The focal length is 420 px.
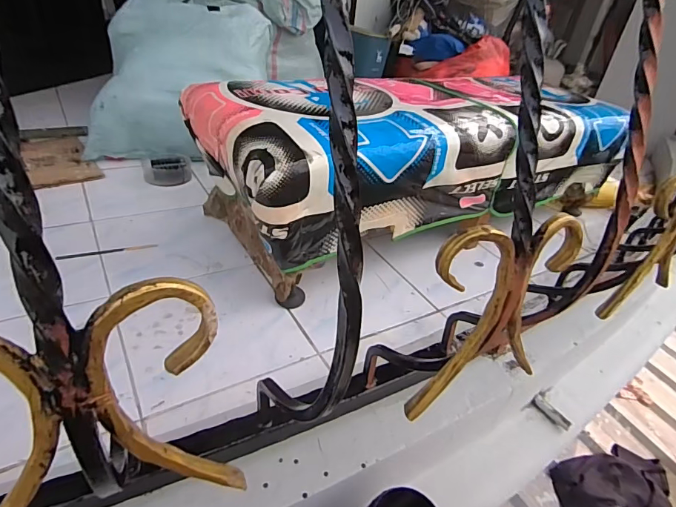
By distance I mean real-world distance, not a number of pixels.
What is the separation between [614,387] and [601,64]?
2.115m

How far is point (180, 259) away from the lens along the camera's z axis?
939 millimetres

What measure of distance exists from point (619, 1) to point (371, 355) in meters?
2.468

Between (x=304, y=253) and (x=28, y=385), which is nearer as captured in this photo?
(x=28, y=385)

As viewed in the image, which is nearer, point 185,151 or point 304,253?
point 304,253

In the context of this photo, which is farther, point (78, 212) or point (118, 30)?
point (118, 30)

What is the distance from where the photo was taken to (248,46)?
1283mm

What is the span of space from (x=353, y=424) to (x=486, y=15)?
84.12 inches

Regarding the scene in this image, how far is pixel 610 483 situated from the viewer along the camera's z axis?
1701mm

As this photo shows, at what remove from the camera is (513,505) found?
5.187ft

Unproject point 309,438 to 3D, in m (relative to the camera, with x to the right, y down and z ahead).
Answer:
(-0.034, 0.222, 0.501)

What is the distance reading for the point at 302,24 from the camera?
5.066 ft

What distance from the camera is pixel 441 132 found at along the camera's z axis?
0.815 meters

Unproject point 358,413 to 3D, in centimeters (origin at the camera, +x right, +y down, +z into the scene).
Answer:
(2.6, 20.4, 53.3)

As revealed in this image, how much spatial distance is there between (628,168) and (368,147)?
0.452 metres

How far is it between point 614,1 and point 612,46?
21.1 centimetres

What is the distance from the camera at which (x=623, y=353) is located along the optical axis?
917mm

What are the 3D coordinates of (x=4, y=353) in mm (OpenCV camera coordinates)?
(-121, 37, 152)

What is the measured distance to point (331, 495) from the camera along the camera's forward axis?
530 mm

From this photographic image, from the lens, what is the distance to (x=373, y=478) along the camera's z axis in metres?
0.542

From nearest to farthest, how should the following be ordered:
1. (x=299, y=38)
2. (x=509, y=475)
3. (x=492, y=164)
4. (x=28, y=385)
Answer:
(x=28, y=385) → (x=509, y=475) → (x=492, y=164) → (x=299, y=38)

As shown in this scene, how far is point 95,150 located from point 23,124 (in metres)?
0.324

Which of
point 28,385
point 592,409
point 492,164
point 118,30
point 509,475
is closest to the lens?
point 28,385
